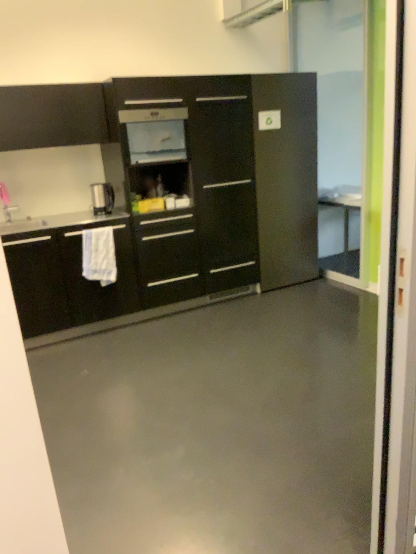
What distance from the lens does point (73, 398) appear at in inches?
107

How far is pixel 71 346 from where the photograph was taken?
3400 mm

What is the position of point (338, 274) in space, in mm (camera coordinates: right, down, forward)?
(1228, 37, 4367)

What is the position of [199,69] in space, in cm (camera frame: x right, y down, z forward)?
(-7, -179, 413)

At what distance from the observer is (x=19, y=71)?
3.54 meters

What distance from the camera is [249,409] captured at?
8.16ft

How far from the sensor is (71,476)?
2.09 meters

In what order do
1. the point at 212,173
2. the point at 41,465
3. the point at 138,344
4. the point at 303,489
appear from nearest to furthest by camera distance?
1. the point at 41,465
2. the point at 303,489
3. the point at 138,344
4. the point at 212,173

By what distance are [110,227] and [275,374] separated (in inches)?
64.5

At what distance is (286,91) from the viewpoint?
12.9 feet

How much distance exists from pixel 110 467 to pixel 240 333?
1544 mm

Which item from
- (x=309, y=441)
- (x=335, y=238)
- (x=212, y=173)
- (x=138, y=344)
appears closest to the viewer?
(x=309, y=441)

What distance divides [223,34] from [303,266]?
224cm

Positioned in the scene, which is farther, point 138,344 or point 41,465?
point 138,344

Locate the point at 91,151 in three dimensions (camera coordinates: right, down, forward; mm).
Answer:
(-983, -1012, 3941)

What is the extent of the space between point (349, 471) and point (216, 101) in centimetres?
283

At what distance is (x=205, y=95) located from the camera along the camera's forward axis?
143 inches

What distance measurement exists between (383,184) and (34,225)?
3004 mm

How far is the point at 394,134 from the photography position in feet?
3.74

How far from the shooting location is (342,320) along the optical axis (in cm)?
351

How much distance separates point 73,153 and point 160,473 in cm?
275

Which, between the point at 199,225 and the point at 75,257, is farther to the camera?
the point at 199,225

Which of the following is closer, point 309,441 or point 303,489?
point 303,489
